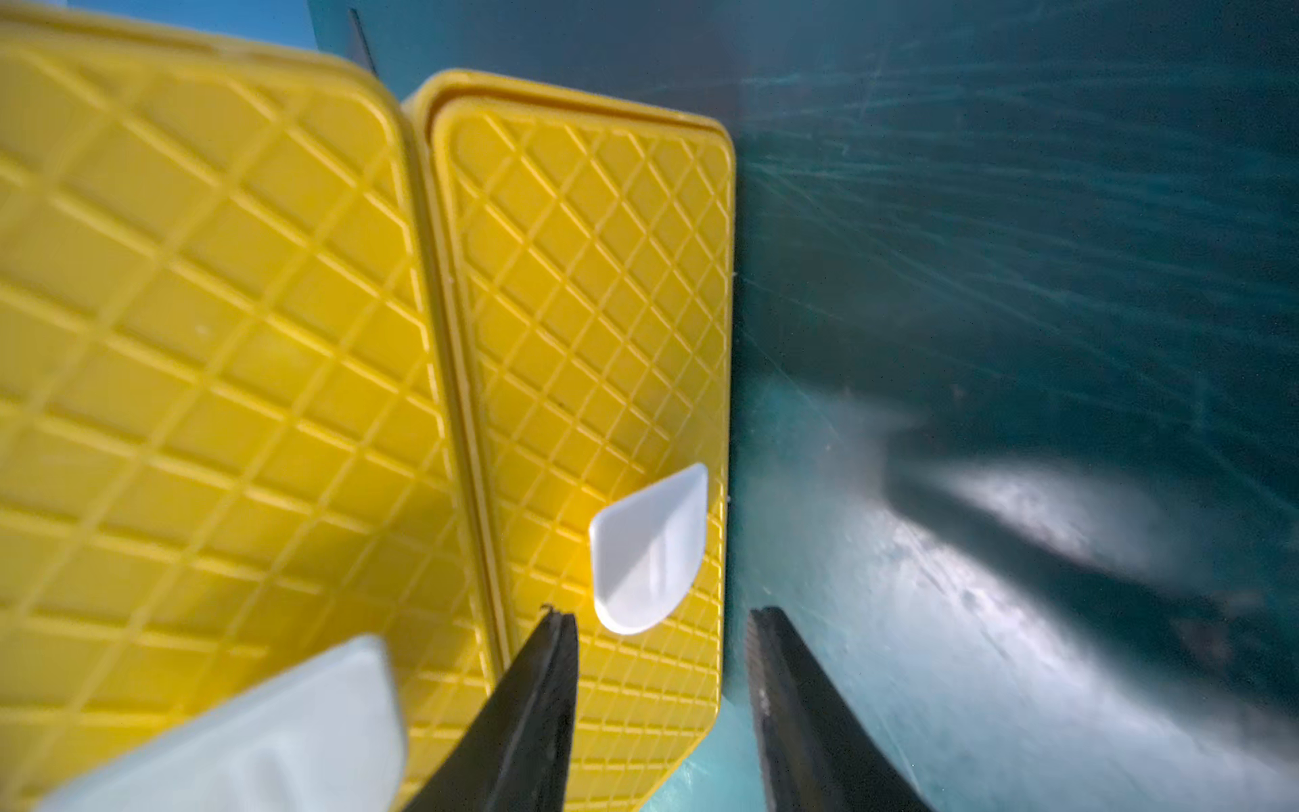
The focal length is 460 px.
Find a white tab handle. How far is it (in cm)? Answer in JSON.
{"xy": [650, 549], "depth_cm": 10.3}
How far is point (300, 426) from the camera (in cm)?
6.2
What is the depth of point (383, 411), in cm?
6.8
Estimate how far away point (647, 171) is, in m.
0.090
